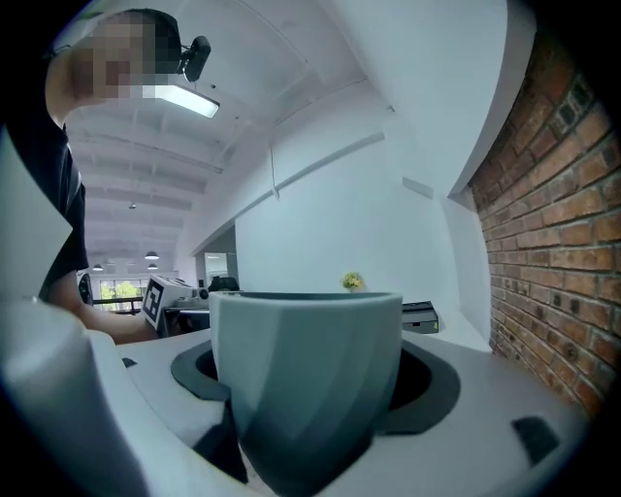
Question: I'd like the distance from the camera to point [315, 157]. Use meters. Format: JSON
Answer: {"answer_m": 1.27}

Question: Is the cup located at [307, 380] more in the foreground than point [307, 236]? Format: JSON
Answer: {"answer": true}

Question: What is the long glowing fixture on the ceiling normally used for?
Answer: Lighting the room

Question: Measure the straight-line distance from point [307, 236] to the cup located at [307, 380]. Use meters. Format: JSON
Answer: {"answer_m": 1.33}

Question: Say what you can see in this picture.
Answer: A pale grey-green cup-like container with a faceted surface is right in front of the camera, with a person standing on the left and a brick wall on the right.

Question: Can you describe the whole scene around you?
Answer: You are in a bright indoor space with white walls, a high sloping ceiling and a red-brown brick wall on the right. A pale grey-green container fills the foreground, and a person in a dark top, whose face is blurred out, stands on the left near a device with a black and white marker. Further back there are hanging lamps, a window with greenery outside, and something yellow that looks like a small plant or flowers.

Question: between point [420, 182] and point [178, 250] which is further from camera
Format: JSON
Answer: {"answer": "point [178, 250]"}

